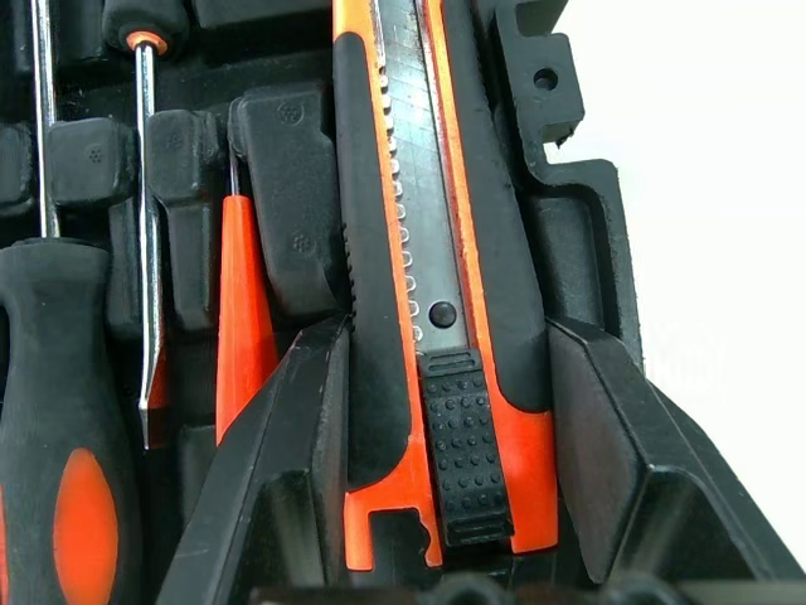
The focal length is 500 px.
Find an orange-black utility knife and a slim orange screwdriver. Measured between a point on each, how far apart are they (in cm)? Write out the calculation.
Orange-black utility knife: pixel (451, 444), depth ≈ 8.9 cm
Slim orange screwdriver: pixel (247, 347), depth ≈ 9.7 cm
Offset in the image plane ≈ 4.2 cm
Depth offset = 9.7 - 8.9 = 0.8 cm
Total distance = √(offset in the image plane² + depth offset²) = √(4.2² + 0.8²) = 4.3 cm
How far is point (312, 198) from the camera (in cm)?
10.3
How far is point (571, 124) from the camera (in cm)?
9.8
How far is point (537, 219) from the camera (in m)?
0.098
